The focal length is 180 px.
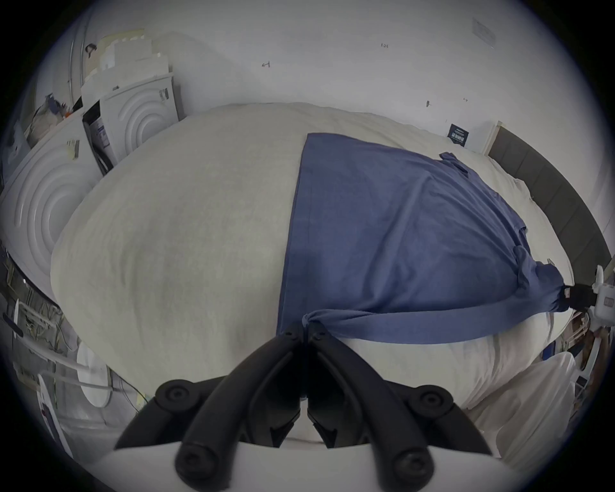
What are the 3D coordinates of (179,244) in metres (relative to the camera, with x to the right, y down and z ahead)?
(-0.165, -0.003, 0.197)

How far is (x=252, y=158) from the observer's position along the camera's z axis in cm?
32.5

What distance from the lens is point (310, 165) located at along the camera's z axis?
311 mm

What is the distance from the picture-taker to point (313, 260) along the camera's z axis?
0.634 feet

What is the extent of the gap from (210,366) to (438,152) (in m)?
0.807

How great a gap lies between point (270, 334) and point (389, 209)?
0.761 ft

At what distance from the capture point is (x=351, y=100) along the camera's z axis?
0.799 m

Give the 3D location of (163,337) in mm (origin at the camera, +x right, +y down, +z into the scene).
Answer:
(-146, 92, 130)

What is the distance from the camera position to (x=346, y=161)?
330 millimetres

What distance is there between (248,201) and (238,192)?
0.103 feet

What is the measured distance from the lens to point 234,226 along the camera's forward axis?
217mm

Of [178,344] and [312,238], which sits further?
[312,238]

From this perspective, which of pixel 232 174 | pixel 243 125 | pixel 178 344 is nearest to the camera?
pixel 178 344

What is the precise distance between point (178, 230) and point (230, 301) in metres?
0.137

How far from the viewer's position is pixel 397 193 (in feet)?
0.913

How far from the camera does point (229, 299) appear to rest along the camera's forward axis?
0.163 metres

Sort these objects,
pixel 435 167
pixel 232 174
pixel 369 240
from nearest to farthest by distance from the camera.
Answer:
1. pixel 369 240
2. pixel 232 174
3. pixel 435 167

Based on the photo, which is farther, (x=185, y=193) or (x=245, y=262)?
(x=185, y=193)

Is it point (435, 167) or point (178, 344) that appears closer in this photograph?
point (178, 344)

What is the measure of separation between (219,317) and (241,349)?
0.121 ft

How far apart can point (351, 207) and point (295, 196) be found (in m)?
0.082

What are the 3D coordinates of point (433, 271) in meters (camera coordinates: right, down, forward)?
(0.158, 0.031, 0.191)

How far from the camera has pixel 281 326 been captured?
151mm
